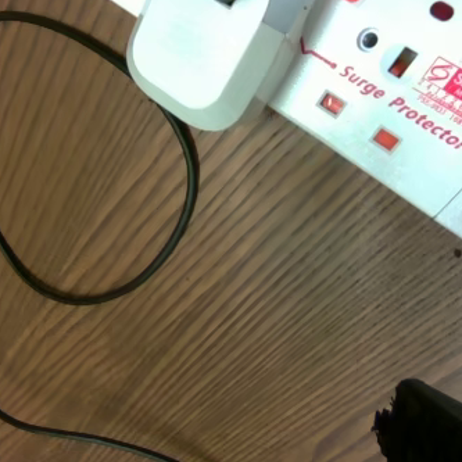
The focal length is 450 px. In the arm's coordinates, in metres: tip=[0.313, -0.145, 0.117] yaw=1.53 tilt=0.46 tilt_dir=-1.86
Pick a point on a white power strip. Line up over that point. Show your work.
White power strip: at (439, 79)
Going straight down, the gripper lands at: (298, 234)
Error right in the picture ≈ 0.044 m
Error up in the picture ≈ 0.066 m
Picture right, in the arm's axes = (cos(yaw), sin(yaw)) = (cos(1.53), sin(1.53)) = (0.041, 0.999)
Picture up, in the arm's axes = (-sin(yaw), cos(yaw)) = (-0.999, 0.041)
Move = error right × picture right + error up × picture up = 0.044 × (0.041, 0.999) + 0.066 × (-0.999, 0.041) = (-0.064, 0.047) m
Target = tip + move = (0.313, -0.145) + (-0.064, 0.047) = (0.249, -0.098) m
Distance to move = √((-0.064)² + 0.047²) = 0.079 m
Lined up before moving (within 0.02 m)? 0.079 ≥ 0.02, so no
